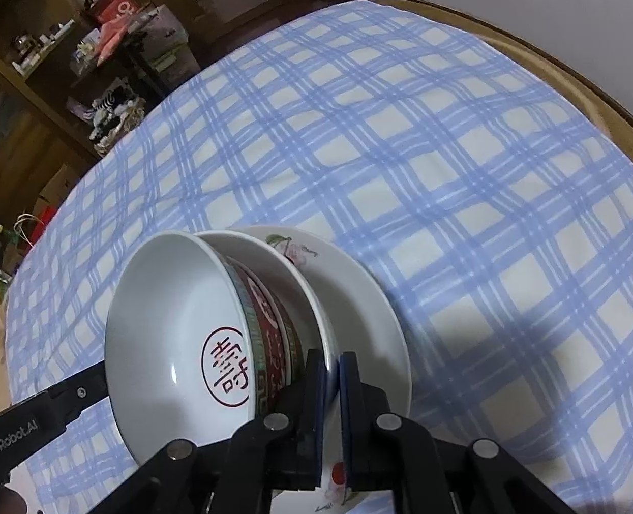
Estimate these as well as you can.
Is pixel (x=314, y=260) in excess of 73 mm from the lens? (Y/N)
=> Y
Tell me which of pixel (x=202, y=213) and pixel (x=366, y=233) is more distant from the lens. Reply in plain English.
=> Checking pixel (x=202, y=213) against pixel (x=366, y=233), the farther from the camera turns out to be pixel (x=202, y=213).
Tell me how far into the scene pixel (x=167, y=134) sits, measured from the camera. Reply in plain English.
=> The camera is separated from pixel (x=167, y=134) by 355 mm.
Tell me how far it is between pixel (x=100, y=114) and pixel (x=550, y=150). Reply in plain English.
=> The real-world distance between pixel (x=100, y=114) and pixel (x=550, y=150) is approximately 1459 mm.
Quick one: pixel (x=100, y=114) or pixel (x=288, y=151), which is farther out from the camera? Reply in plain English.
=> Between pixel (x=100, y=114) and pixel (x=288, y=151), the one that lies farther from the camera is pixel (x=100, y=114).
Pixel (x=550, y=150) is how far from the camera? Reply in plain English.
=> The z-distance from the camera to pixel (x=550, y=150) is 185 mm.
